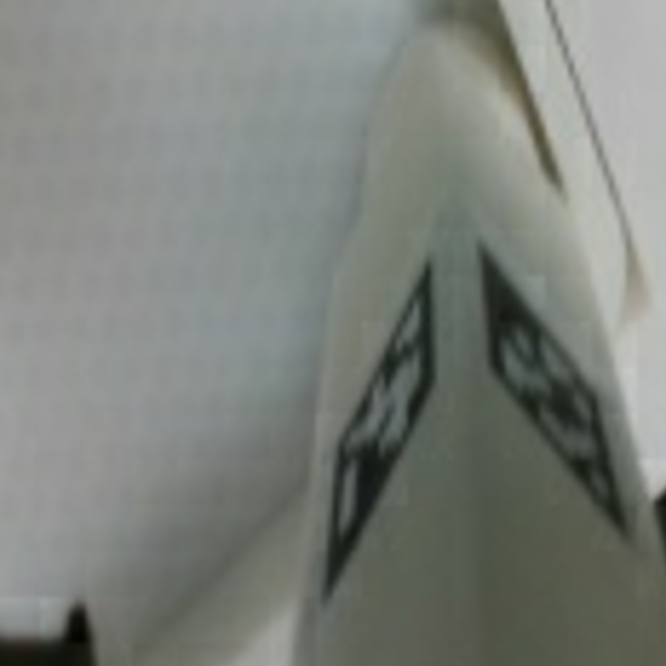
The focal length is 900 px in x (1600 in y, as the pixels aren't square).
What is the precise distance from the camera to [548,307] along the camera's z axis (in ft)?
0.413

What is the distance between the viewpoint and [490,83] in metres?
0.167

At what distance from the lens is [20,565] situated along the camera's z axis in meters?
0.218

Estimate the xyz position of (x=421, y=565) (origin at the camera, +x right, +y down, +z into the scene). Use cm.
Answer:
(0.8, 1.2, 8.4)

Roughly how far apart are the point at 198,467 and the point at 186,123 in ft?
0.149

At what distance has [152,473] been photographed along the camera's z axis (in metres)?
0.211

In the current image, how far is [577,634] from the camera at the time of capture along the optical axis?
8.4cm

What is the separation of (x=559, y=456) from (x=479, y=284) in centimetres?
1.6

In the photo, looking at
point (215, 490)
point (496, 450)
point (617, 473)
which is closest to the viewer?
point (496, 450)

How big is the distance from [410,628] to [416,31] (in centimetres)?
11.5

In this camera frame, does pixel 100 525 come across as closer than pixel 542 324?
No

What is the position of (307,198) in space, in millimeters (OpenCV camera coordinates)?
(-6, -16, 194)

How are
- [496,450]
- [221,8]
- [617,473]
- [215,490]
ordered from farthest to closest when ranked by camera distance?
[215,490] > [221,8] > [617,473] > [496,450]

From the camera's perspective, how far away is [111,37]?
18.8 centimetres

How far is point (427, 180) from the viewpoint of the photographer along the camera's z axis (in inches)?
5.03

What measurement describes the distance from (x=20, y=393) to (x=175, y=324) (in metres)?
0.036

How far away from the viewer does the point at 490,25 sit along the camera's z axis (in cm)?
18.3

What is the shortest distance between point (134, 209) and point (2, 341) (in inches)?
1.36

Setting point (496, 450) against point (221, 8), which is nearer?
point (496, 450)

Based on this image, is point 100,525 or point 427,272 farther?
point 100,525

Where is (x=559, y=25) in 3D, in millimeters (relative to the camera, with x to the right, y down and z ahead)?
(40, -30, 155)

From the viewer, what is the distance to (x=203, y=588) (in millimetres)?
217
